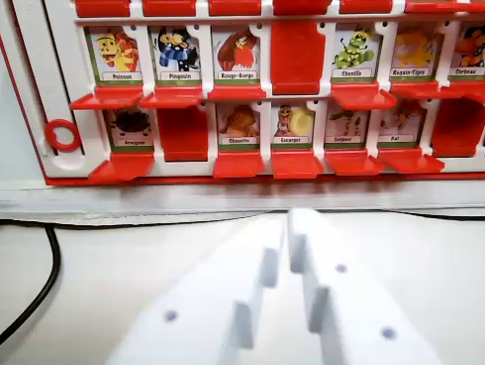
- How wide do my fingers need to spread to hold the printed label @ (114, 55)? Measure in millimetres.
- Approximately 26 mm.
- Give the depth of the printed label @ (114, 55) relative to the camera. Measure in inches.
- Approximately 7.3 in.
